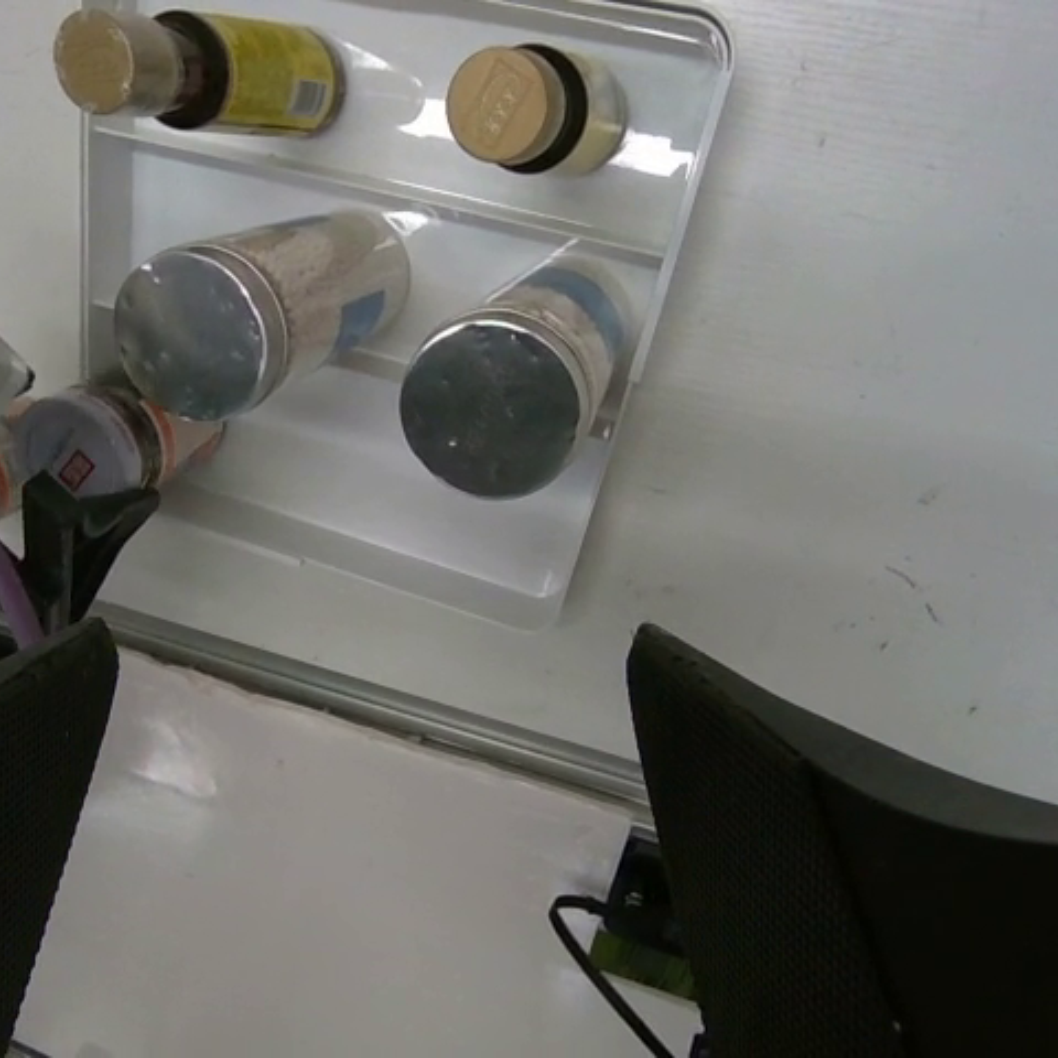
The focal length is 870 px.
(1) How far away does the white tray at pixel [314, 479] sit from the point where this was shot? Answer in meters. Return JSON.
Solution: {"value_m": 0.464}
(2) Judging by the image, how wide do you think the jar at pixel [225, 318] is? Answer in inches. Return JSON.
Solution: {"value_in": 2.1}
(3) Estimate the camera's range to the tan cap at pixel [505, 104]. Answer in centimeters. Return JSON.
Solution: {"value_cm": 22.5}
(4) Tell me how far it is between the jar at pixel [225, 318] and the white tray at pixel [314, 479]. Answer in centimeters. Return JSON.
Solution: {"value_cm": 19.3}
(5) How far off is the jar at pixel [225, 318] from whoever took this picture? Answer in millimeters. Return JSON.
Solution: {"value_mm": 275}
